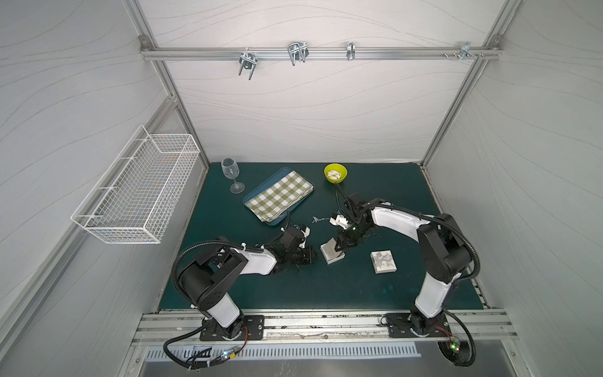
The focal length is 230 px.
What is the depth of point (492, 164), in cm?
82.7
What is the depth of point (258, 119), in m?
1.06
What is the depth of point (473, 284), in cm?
85.7
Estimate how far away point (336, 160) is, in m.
1.27
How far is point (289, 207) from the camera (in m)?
1.05
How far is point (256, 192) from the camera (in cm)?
110.6
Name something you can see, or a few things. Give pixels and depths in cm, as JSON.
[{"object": "white wire basket", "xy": [136, 199], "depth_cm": 70.0}, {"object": "blue rectangular tray", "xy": [267, 184], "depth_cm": 114.1}, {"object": "white striped item in bowl", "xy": [334, 174], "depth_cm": 115.3}, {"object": "aluminium base rail", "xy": [284, 328], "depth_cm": 76.4}, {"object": "green checked cloth", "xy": [274, 201], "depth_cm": 107.7}, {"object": "white slotted cable duct", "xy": [192, 353], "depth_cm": 73.0}]
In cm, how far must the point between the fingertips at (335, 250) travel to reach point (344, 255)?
3.8
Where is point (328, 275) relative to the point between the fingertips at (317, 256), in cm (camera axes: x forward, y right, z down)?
-2.9, 4.1, 6.2
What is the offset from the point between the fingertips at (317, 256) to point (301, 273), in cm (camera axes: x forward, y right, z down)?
-3.6, -6.3, 5.0
